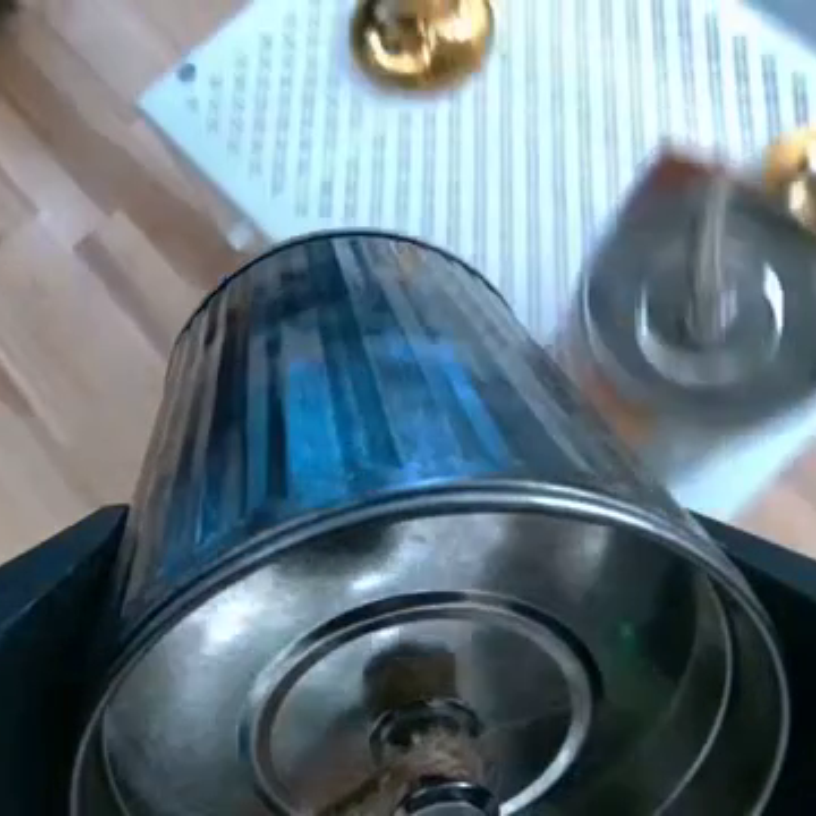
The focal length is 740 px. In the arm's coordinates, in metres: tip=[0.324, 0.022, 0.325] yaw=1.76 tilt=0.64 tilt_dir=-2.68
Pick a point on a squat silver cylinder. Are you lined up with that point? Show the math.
Squat silver cylinder: at (717, 313)
Spot straight below the gripper: (412, 534)
Offset right in the picture ≈ 0.079 m
Offset up in the picture ≈ 0.071 m
Picture right, in the arm's axes = (cos(yaw), sin(yaw)) = (cos(1.76), sin(1.76)) = (-0.188, 0.982)
Picture up, in the arm's axes = (-sin(yaw), cos(yaw)) = (-0.982, -0.188)
Move = offset right * picture right + offset up * picture up = 0.079 * (-0.188, 0.982) + 0.071 * (-0.982, -0.188) = (-0.085, 0.064) m
New position = tip + move = (0.324, 0.022) + (-0.085, 0.064) = (0.239, 0.086) m
Distance to move = sqrt((-0.085)^2 + 0.064^2) = 0.106 m
Lined up (within 0.02 m)? 0.106 >= 0.02, so no
